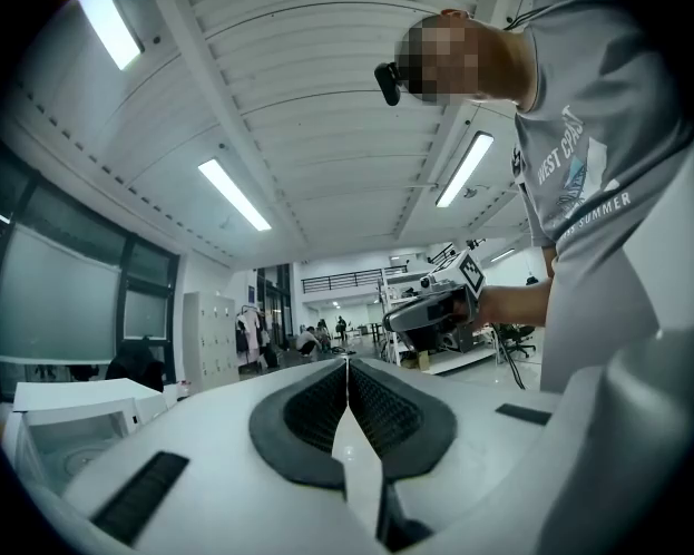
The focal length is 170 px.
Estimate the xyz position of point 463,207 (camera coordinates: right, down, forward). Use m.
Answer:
(2.300, -1.373, 2.795)

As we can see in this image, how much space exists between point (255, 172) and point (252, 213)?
517 mm

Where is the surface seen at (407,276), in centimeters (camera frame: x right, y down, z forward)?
(111.2, -1.0, 301.6)

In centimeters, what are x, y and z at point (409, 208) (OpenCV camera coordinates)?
(103.0, -113.4, 258.1)

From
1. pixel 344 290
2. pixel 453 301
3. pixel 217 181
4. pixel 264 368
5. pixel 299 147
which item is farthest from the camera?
pixel 344 290

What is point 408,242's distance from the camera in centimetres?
356.5

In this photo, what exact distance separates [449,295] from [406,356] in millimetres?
3278

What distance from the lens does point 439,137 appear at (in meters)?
1.359

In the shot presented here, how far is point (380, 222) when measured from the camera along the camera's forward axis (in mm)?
3126

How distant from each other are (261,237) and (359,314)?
3.578 meters

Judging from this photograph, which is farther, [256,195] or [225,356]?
[225,356]

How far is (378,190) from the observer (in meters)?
2.168

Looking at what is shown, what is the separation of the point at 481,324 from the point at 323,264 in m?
5.155

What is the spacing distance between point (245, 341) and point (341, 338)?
2785mm

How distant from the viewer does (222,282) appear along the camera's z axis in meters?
3.178

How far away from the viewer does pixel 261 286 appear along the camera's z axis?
4.405m

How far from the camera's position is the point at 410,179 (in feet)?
6.894

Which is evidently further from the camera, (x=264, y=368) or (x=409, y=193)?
(x=264, y=368)

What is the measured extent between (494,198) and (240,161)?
418.4cm

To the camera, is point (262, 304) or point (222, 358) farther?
point (262, 304)

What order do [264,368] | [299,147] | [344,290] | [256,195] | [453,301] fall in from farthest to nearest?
[344,290], [264,368], [256,195], [299,147], [453,301]

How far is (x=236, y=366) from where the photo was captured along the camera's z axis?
260.0cm

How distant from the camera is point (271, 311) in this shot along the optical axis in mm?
4536
